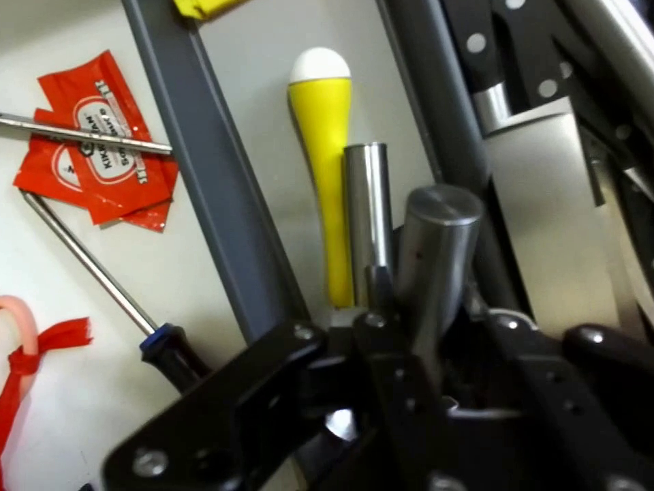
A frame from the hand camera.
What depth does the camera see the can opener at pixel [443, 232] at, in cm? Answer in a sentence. From where the picture was taken, the can opener at pixel [443, 232] is about 12.0 centimetres away.
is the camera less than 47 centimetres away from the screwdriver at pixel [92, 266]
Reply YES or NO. YES
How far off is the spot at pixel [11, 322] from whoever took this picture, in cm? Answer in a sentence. The distance between the lens and the spot at pixel [11, 322] is 26.9 centimetres.
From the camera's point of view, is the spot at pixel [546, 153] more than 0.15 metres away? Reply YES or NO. YES
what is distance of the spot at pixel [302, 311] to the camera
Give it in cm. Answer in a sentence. In this image, the depth of the spot at pixel [302, 311] is roughly 25.6 centimetres.
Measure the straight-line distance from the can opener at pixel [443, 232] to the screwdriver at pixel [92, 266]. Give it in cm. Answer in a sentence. Measured point to point, the can opener at pixel [443, 232] and the screwdriver at pixel [92, 266] are 20.8 centimetres apart.
